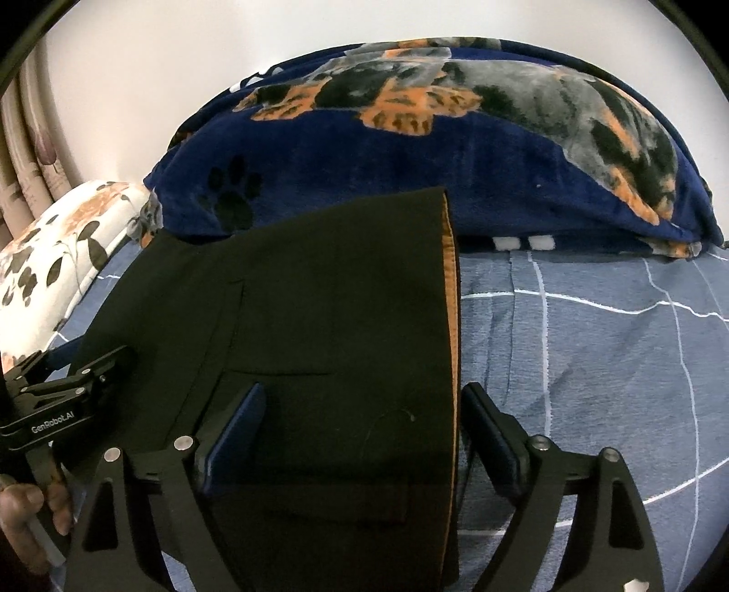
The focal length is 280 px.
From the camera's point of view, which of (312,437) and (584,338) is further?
(584,338)

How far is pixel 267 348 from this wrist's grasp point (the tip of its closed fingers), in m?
0.051

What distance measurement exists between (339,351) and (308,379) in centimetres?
1.8

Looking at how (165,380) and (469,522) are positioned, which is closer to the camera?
(469,522)

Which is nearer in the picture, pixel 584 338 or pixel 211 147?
pixel 584 338

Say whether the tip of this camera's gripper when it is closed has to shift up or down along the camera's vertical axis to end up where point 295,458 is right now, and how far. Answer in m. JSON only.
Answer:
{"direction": "down", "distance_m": 0.022}

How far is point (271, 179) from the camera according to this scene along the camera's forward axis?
205 millimetres

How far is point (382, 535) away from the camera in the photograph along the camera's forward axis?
2.81 inches

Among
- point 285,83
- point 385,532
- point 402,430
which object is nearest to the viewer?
point 385,532

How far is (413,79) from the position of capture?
0.546 feet

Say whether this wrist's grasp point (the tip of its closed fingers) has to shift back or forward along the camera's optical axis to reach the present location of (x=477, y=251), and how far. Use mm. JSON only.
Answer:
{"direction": "forward", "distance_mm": 55}

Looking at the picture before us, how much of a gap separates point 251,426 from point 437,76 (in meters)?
0.263

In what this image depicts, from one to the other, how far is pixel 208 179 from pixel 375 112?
0.551ft

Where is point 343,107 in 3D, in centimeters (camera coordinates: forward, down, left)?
(17.6, -15.7, 1.6)

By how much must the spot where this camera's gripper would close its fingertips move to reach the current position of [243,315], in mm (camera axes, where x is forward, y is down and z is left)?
(15, -33, 67)

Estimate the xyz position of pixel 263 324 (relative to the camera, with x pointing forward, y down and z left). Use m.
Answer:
(0.138, 0.008, 0.052)

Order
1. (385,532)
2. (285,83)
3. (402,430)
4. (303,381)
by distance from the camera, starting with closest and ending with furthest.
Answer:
(385,532), (402,430), (303,381), (285,83)

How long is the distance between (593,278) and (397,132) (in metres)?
0.175

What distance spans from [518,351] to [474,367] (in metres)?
0.028

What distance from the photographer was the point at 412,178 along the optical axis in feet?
0.591

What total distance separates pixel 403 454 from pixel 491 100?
226 millimetres

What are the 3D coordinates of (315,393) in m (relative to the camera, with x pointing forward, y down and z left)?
(0.111, 0.035, 0.020)

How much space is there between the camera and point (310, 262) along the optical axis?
0.495 feet

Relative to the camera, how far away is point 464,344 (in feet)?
0.465

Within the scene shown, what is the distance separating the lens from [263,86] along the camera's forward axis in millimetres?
215

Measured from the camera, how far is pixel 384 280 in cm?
13.0

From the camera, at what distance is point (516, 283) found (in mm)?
161
